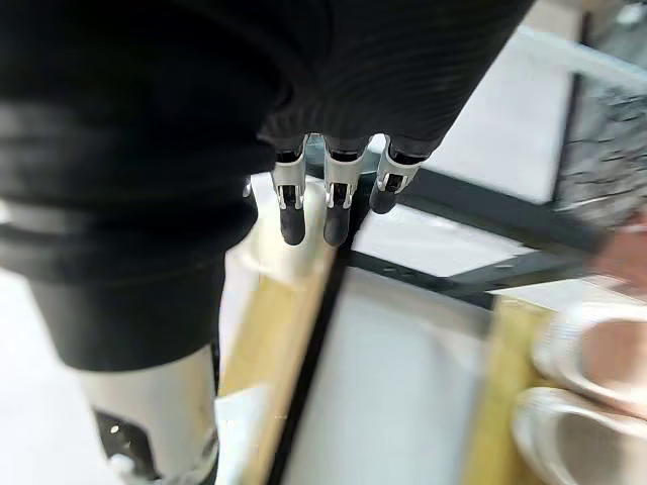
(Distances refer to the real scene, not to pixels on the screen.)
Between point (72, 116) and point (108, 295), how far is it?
0.024 m
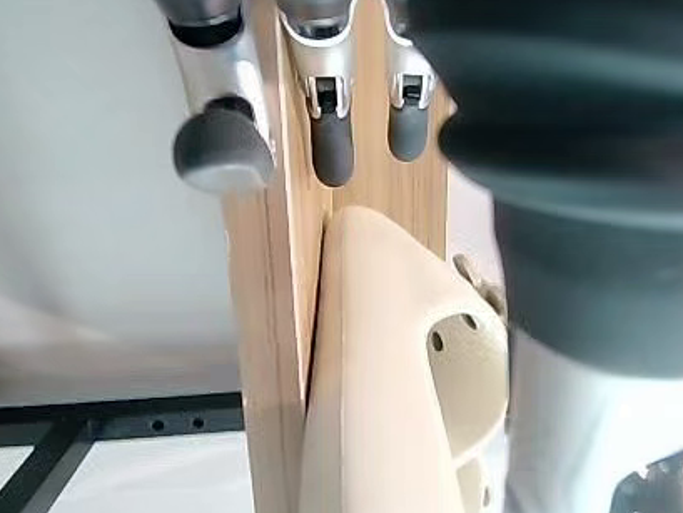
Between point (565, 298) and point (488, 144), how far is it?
0.023 m
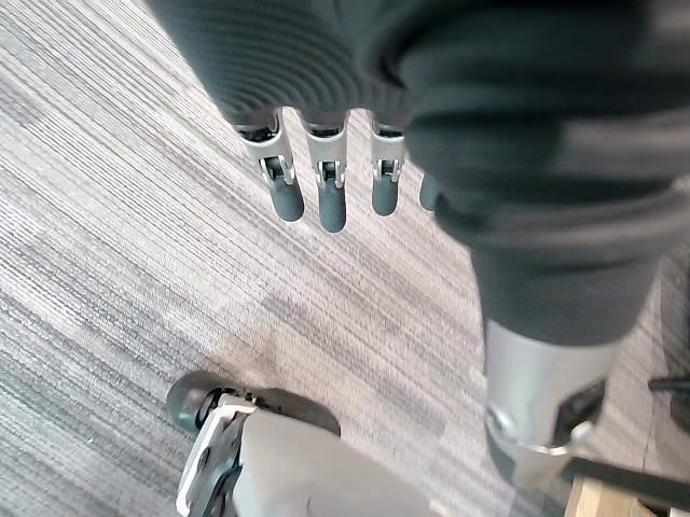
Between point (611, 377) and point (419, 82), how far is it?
0.684 m
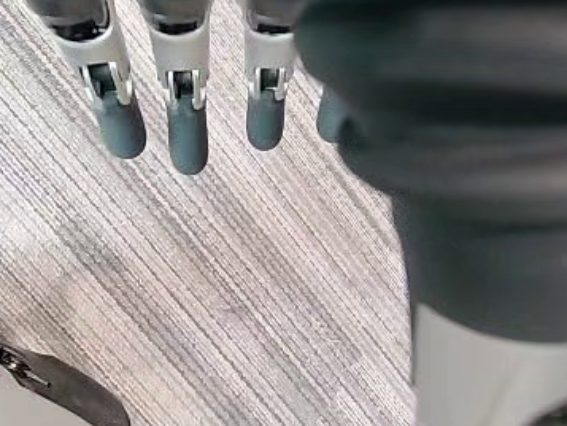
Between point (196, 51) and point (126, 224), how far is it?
0.313 m
